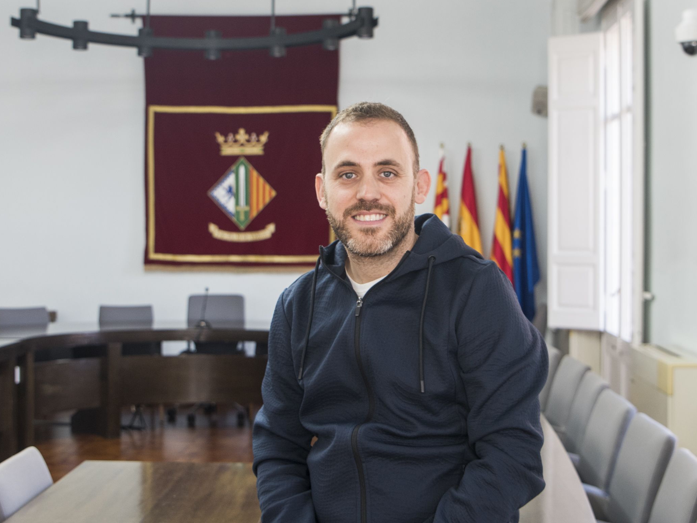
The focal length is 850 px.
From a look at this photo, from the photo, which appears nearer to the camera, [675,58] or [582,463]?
[582,463]

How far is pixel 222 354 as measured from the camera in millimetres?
6352

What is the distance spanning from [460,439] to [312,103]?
267 inches

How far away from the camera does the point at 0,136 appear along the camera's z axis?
8.36 meters

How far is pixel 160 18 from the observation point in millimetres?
8109

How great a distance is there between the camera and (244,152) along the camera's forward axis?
8.06 m

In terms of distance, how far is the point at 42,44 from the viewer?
8.32 metres

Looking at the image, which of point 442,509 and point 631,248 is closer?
point 442,509

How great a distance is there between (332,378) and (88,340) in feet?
16.1

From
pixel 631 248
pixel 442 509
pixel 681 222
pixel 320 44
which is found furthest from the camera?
pixel 320 44

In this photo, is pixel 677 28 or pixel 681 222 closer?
pixel 677 28

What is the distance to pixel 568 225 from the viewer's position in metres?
6.31

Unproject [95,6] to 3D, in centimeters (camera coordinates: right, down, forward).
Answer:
(-244, -246, 829)

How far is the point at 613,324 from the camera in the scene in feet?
20.0

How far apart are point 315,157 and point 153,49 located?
1.74 m

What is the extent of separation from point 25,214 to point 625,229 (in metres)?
5.66

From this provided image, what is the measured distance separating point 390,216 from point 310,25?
22.4ft

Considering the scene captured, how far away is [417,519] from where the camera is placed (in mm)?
1420

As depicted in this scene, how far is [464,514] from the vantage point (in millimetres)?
1346

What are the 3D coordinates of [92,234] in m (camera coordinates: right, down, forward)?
(-2.48, -0.26, 8.29)

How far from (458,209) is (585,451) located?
4.76 m

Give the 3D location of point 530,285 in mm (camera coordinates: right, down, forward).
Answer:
(1613, 212, 7474)

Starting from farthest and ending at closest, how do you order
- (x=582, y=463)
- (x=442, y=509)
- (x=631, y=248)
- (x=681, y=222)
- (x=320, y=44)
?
(x=320, y=44) → (x=631, y=248) → (x=681, y=222) → (x=582, y=463) → (x=442, y=509)
